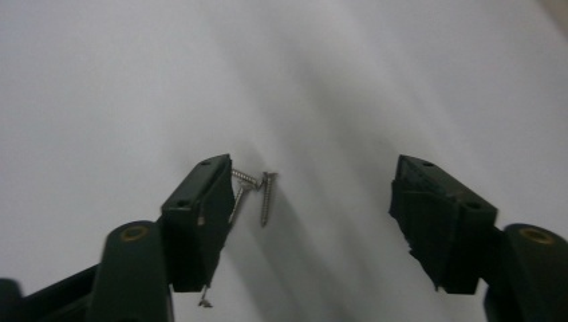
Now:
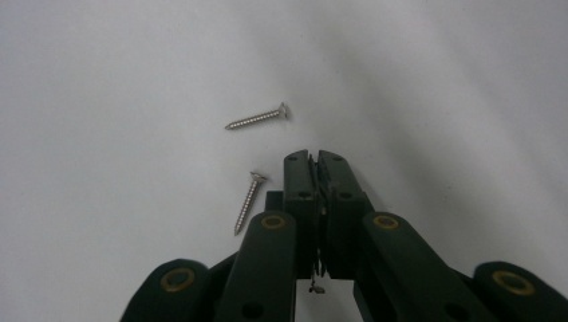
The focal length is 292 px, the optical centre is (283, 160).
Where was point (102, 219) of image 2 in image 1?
[105, 221]
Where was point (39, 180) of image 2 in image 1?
[46, 187]
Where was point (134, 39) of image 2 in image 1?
[137, 66]
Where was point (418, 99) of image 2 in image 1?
[374, 122]
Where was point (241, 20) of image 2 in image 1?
[230, 54]
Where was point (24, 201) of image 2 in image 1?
[32, 206]
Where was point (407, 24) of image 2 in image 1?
[365, 62]
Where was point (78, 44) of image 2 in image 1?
[86, 69]
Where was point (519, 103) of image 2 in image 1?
[450, 126]
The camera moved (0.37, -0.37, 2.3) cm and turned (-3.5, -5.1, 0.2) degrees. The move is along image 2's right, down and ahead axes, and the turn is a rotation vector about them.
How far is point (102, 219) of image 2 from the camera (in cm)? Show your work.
Same point in image 1: (105, 221)
Lens distortion: small
Corrected for the turn = (105, 221) rotated by (3.5, 5.1, -0.2) degrees = (141, 201)
Parallax in x = 141 - 102 = 39 px
Pixels from centre = 141 - 283 = -142 px
Depth = (focal length * move right - pixels from centre * move ahead) / parallax = (292 * 0.37 - (-142) * 2.3) / 39 = (108.04 - (-326.6)) / 39 = 434.64 / 39 = 11.1 cm
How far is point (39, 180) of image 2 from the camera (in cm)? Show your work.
Same point in image 1: (46, 187)
Lens distortion: small
Corrected for the turn = (46, 187) rotated by (3.5, 5.1, -0.2) degrees = (87, 169)
Parallax in x = 87 - 39 = 48 px
Pixels from centre = 87 - 283 = -196 px
Depth = (focal length * move right - pixels from centre * move ahead) / parallax = (292 * 0.37 - (-196) * 2.3) / 48 = (108.04 - (-450.8)) / 48 = 558.84 / 48 = 11.6 cm
